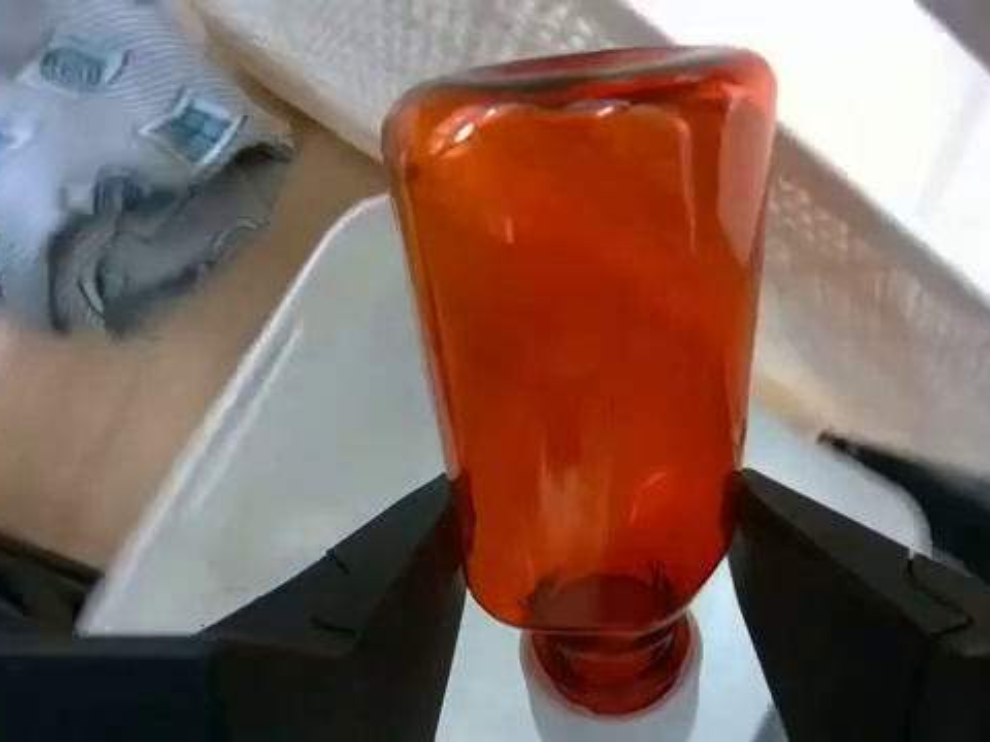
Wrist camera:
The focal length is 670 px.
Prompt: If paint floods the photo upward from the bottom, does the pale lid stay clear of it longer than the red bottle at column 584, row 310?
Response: no

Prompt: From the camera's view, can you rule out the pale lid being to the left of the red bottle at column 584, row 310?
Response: no

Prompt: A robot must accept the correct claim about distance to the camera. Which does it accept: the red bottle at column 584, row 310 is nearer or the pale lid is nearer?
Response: the red bottle is nearer

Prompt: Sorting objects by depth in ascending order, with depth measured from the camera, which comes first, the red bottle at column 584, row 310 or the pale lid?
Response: the red bottle

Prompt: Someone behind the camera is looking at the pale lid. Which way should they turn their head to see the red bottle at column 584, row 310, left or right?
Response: right

